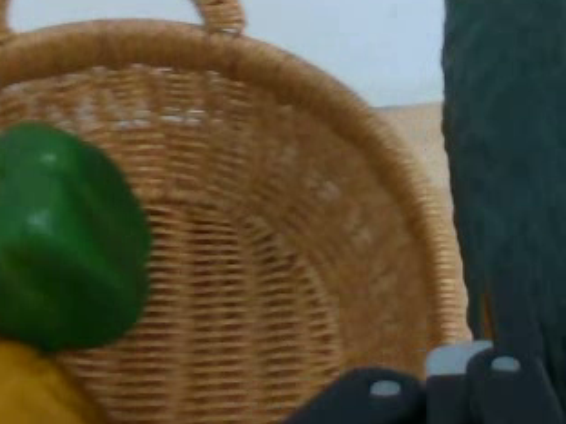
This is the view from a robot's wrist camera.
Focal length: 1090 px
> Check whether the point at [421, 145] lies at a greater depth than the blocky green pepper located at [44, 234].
yep
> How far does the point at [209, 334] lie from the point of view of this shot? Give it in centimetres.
46.1 centimetres
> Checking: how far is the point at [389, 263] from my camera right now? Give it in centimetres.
43.5 centimetres
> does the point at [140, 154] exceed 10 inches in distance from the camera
yep
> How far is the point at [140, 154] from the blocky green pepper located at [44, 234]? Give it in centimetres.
8.8 centimetres
